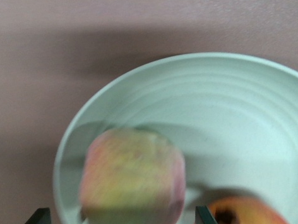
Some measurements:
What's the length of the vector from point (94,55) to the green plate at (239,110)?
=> 0.116 metres
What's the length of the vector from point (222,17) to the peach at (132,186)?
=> 0.124 metres
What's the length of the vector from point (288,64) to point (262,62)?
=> 0.024 metres
